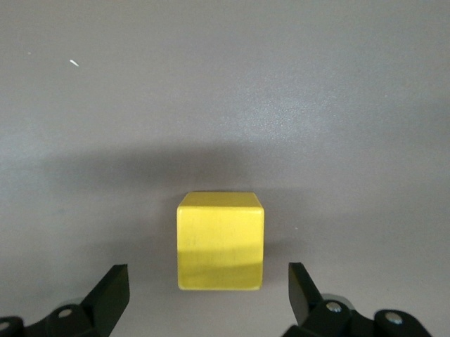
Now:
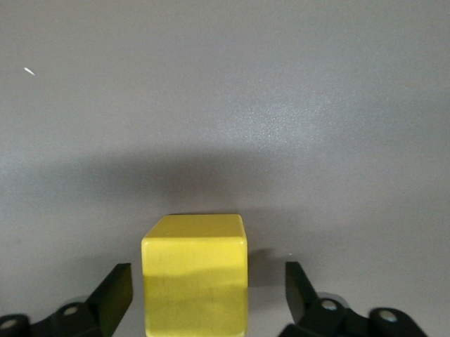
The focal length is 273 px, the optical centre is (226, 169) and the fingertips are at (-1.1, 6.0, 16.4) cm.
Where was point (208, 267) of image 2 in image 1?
[232, 231]
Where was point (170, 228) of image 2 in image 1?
[198, 200]
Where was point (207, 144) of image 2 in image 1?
[228, 131]
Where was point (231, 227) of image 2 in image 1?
[249, 200]
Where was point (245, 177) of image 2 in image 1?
[260, 161]
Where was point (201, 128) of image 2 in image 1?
[223, 117]
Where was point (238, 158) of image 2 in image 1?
[254, 144]
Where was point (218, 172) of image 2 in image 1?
[236, 156]
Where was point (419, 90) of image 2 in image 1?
[413, 89]
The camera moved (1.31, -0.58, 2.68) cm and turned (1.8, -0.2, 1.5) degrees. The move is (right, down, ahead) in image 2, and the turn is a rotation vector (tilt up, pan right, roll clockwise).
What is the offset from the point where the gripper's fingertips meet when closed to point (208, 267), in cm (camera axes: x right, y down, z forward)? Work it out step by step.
Match in image 1: (232, 231)
Lens distortion: small
Without the rotation = (232, 231) rotated by (-1.8, 0.2, -1.5) degrees = (235, 240)
Disparity in x = 235 − 208 = 27 px
Pixels from centre = 235 − 226 = 9 px
Depth = (focal length × move right − pixels from centre × move ahead) ÷ disparity = (273 × 1.31 − 9 × 2.68) ÷ 27 = (357.63 − 24.12) ÷ 27 = 333.51 ÷ 27 = 12.4 cm
Right of the camera = (x − centre x) × depth ÷ focal length = (208 − 226) × 12.4 ÷ 273 = -0.8 cm
Down from the camera = (y − centre y) × depth ÷ focal length = (267 − 169) × 12.4 ÷ 273 = 4.5 cm
Offset = (right, down, depth) − fingertips = (-0.8, 4.5, 12.4) − (-1.1, 6.0, 16.4) = (0.3, -1.5, -4.0) cm
Would the fingertips close on that exact spot? no
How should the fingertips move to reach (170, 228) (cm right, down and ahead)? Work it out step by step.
Match in image 1: (198, 200)
Lens distortion: small
Without the rotation = (198, 200) rotated by (-1.8, 0.2, -1.5) degrees = (200, 209)
Disparity in x = 200 − 170 = 30 px
Pixels from centre = 200 − 226 = -26 px
Depth = (focal length × move right − pixels from centre × move ahead) ÷ disparity = (273 × 1.31 − (-26) × 2.68) ÷ 30 = (357.63 − (-69.68)) ÷ 30 = 427.31 ÷ 30 = 14.2 cm
Right of the camera = (x − centre x) × depth ÷ focal length = (170 − 226) × 14.2 ÷ 273 = -2.9 cm
Down from the camera = (y − centre y) × depth ÷ focal length = (228 − 169) × 14.2 ÷ 273 = 3.1 cm
Offset = (right, down, depth) − fingertips = (-2.9, 3.1, 14.2) − (-1.1, 6.0, 16.4) = (-1.8, -2.9, -2.2) cm
Would the fingertips close on that exact spot? no
